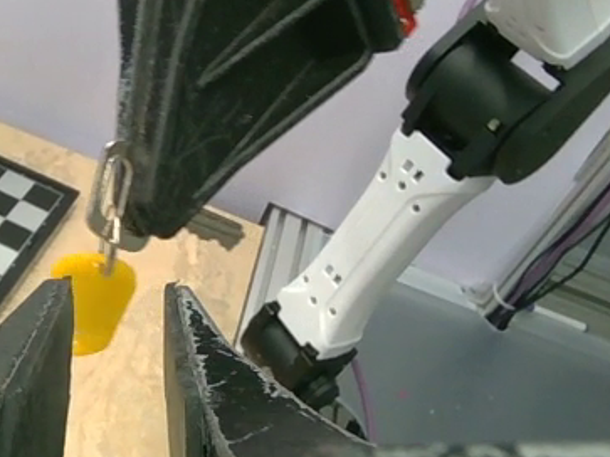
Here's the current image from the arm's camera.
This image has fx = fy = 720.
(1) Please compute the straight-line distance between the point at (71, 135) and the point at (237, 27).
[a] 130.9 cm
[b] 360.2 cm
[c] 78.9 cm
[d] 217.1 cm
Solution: c
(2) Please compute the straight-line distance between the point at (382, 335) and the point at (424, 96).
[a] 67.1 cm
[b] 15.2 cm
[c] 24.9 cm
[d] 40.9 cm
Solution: d
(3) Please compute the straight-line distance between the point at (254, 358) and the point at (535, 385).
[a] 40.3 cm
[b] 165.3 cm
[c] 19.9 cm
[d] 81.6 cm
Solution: a
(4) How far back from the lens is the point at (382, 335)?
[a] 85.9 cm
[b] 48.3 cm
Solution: a
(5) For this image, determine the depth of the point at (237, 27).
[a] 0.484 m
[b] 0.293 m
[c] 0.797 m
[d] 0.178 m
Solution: d
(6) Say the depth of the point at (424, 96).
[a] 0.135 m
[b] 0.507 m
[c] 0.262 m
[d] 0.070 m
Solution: b
